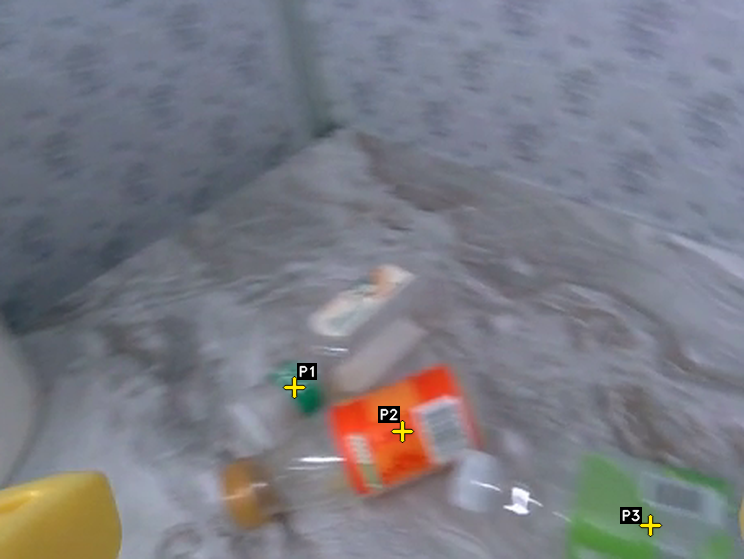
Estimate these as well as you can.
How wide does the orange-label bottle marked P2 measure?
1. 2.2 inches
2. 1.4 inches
1

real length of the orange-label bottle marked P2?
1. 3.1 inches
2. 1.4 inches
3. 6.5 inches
1

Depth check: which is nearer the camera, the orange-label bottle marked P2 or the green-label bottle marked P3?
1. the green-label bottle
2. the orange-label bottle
1

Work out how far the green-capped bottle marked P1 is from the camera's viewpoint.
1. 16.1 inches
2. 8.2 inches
1

